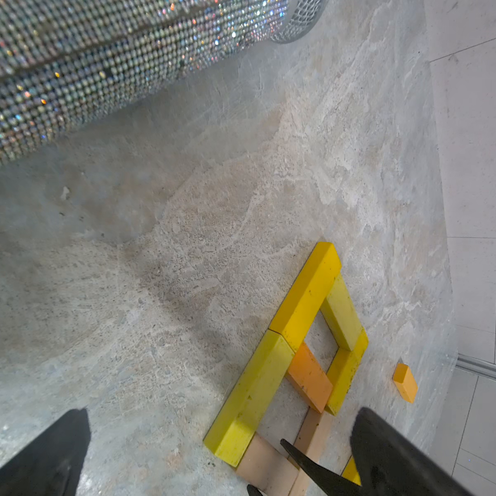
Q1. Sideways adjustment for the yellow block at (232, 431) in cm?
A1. 0.9 right

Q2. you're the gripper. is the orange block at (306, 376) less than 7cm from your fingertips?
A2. No.

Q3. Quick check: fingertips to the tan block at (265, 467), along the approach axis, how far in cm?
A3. 6.1

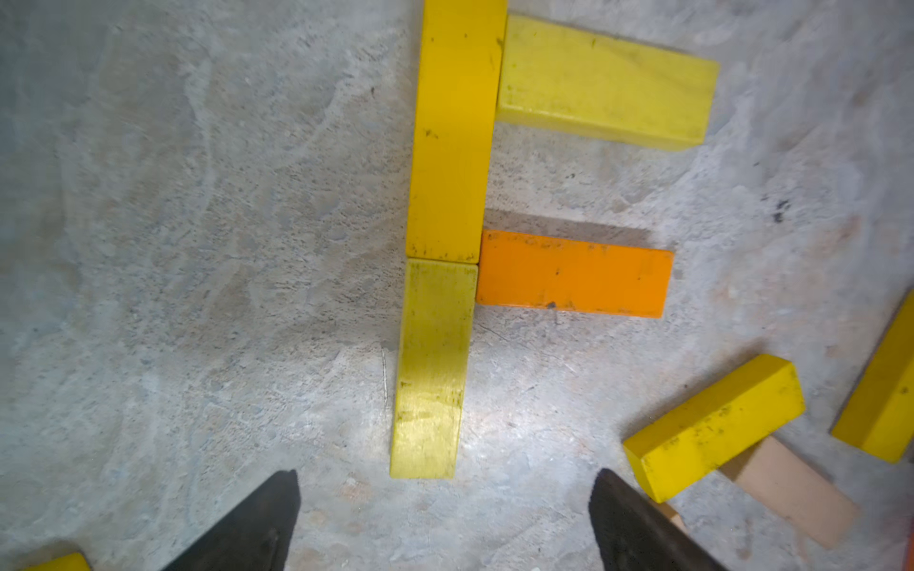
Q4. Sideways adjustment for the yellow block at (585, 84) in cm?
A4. 5.3 right

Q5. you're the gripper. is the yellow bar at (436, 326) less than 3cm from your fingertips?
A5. No.

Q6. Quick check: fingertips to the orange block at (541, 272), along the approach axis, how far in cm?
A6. 5.8

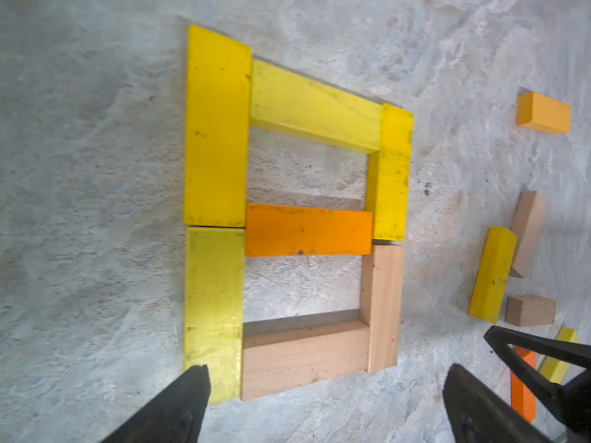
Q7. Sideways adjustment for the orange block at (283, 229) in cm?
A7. 2.5 left

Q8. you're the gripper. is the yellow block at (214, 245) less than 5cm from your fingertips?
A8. No.

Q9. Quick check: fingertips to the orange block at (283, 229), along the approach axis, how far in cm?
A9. 6.6

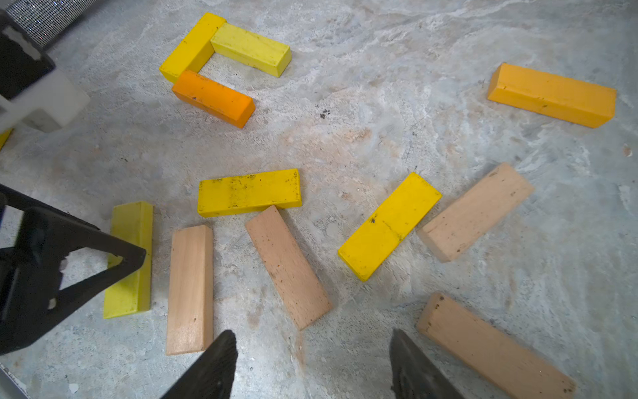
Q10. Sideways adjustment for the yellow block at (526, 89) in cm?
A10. 19.3 right

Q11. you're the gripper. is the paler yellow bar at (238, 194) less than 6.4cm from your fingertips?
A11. No.

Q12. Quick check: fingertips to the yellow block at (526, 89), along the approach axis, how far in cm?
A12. 16.4

